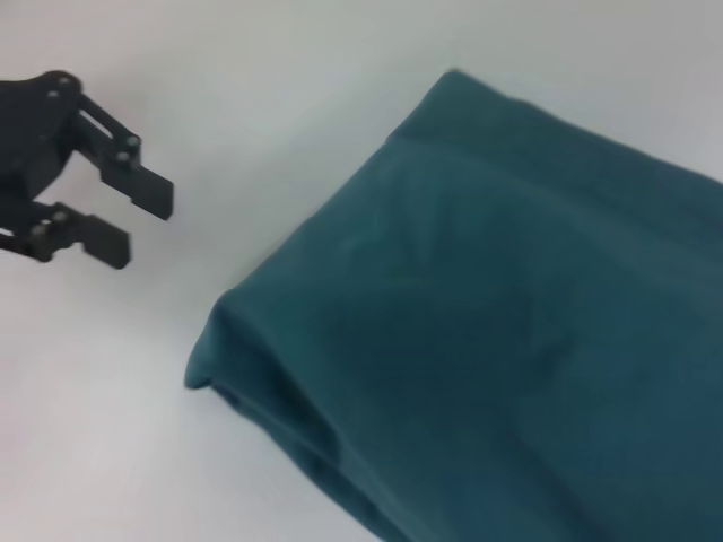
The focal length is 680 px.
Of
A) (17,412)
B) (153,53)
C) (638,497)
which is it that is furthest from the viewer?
(153,53)

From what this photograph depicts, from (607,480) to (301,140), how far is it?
0.859 ft

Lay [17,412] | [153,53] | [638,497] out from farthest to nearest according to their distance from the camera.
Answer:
[153,53], [17,412], [638,497]

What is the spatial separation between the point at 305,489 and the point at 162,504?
7.2cm

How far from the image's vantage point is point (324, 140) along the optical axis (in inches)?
16.84

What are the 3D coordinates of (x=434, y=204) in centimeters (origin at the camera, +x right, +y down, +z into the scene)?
(3.7, -3.9, 38.4)

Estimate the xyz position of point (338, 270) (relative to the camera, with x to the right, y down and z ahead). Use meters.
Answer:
(-0.016, -0.002, 0.372)

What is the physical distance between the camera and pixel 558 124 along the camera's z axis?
398 millimetres

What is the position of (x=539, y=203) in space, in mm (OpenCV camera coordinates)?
(93, -38, 373)

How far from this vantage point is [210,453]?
0.35 meters

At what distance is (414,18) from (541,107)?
4.58 inches

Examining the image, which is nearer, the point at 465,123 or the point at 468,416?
the point at 468,416

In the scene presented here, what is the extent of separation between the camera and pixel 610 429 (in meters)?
0.31

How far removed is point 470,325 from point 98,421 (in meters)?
0.20

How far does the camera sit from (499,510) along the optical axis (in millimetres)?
302

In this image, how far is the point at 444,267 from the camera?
36.5cm

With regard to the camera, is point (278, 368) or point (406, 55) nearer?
point (278, 368)

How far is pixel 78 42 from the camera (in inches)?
20.17

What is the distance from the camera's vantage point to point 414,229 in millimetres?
379

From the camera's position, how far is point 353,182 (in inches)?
16.00

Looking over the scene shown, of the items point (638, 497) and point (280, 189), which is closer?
point (638, 497)

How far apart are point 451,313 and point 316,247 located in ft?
0.28

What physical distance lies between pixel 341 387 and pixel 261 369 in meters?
0.04
